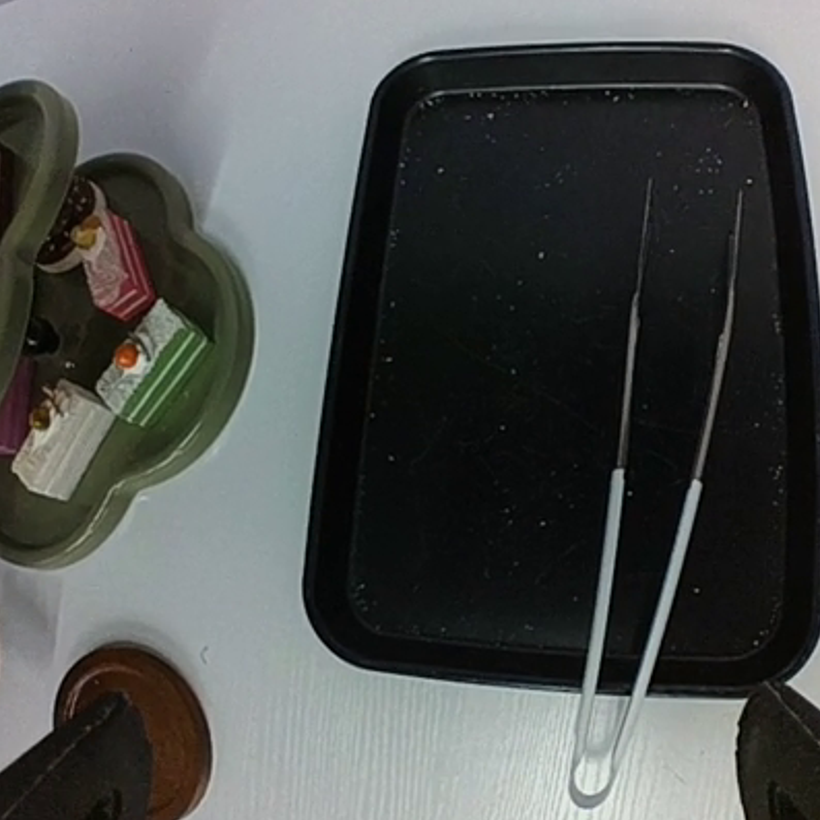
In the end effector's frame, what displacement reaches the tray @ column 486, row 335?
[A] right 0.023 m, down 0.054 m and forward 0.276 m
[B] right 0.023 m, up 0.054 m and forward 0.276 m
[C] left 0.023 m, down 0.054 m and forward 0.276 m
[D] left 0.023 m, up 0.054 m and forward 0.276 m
[A]
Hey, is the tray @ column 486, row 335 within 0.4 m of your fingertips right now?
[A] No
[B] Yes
[B]
